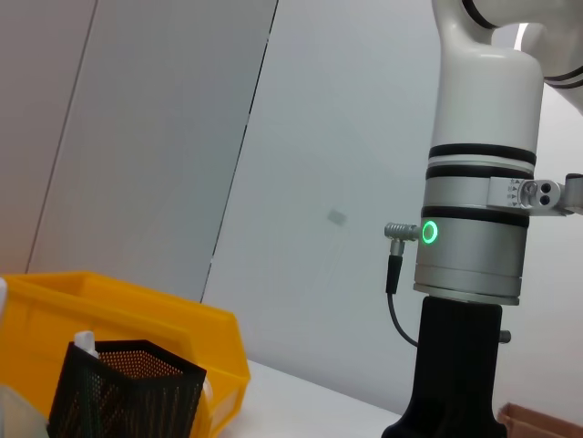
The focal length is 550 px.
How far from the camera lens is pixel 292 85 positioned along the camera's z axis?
948 mm

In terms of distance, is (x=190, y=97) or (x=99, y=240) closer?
(x=99, y=240)

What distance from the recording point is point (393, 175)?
0.892 meters

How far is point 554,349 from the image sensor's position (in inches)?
90.14

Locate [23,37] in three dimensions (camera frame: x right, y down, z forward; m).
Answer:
(-0.242, -0.170, 0.518)

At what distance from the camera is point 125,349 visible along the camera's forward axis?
430mm

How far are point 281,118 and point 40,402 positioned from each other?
605 mm

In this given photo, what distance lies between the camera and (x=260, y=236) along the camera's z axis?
94.7 centimetres

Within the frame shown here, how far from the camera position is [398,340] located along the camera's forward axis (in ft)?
2.865

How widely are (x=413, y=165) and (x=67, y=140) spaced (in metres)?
0.521

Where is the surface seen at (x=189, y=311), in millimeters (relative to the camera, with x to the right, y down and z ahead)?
(-104, 97, 599)

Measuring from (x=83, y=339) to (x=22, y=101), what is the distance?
27.1cm

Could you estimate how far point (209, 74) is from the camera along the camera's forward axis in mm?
823

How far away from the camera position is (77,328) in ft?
1.596

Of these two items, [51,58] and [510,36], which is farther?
[510,36]

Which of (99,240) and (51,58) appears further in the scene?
(99,240)

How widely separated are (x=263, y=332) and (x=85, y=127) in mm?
468

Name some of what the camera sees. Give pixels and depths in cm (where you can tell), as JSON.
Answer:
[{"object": "lit green ring", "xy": [428, 233]}, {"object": "pen holder", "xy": [123, 388], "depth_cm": 35.1}]
